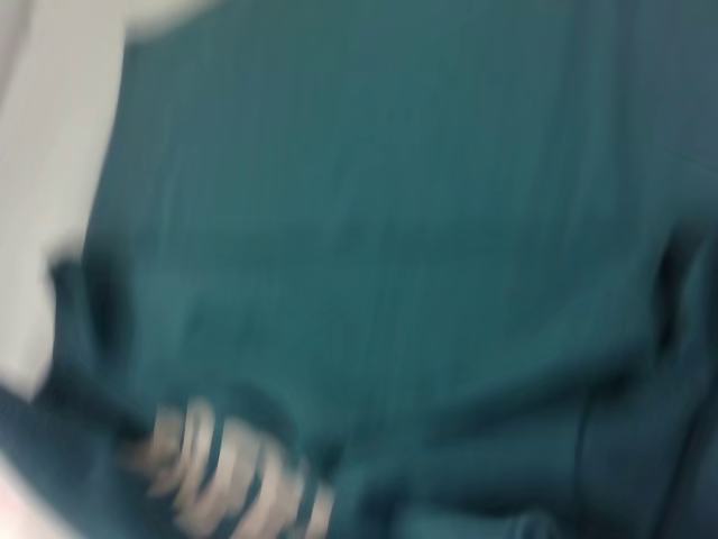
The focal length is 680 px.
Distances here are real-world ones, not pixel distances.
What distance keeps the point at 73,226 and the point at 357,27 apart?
354mm

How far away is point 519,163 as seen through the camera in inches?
12.59

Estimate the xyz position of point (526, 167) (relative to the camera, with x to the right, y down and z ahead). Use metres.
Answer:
(0.075, -0.049, 0.317)

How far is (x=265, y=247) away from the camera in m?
0.431

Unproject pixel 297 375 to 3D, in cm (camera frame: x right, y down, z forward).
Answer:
(-3.8, 5.8, 38.0)

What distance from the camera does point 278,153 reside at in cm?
44.9

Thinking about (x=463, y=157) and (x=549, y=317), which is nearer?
(x=549, y=317)

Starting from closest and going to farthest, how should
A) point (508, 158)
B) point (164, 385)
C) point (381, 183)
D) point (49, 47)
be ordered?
1. point (508, 158)
2. point (381, 183)
3. point (164, 385)
4. point (49, 47)

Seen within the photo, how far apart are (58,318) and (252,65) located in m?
0.282

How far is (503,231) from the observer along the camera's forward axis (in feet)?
1.038

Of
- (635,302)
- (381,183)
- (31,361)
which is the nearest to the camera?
(635,302)

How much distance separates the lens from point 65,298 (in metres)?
0.595

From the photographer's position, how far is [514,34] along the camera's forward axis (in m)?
0.343

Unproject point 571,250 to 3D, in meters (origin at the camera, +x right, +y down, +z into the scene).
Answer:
(0.088, -0.009, 0.291)

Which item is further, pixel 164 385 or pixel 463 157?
pixel 164 385

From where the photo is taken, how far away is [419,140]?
367 millimetres

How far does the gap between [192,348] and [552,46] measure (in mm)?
288

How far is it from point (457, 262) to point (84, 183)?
44.7cm

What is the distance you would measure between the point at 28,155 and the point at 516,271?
2.116 ft

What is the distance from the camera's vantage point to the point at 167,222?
519 millimetres

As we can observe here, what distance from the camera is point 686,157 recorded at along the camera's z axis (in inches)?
10.58

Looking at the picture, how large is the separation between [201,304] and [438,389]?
0.207m

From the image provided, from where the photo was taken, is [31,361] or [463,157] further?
[31,361]
